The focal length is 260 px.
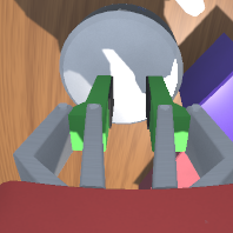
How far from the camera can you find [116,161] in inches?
10.35

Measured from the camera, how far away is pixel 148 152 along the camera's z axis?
25.1 centimetres

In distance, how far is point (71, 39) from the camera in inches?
6.26

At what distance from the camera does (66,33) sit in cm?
19.2
